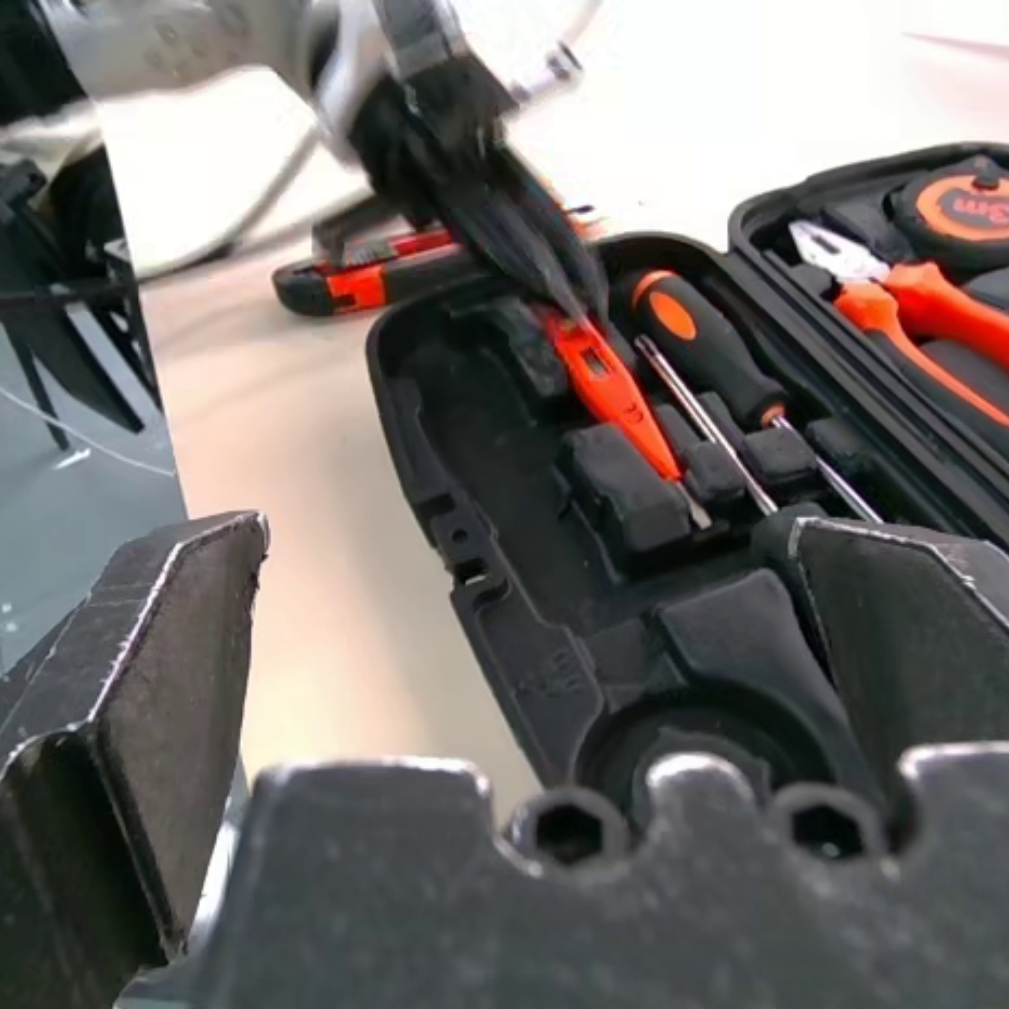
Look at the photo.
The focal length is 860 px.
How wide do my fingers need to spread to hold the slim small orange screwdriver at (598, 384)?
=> 0.019 meters
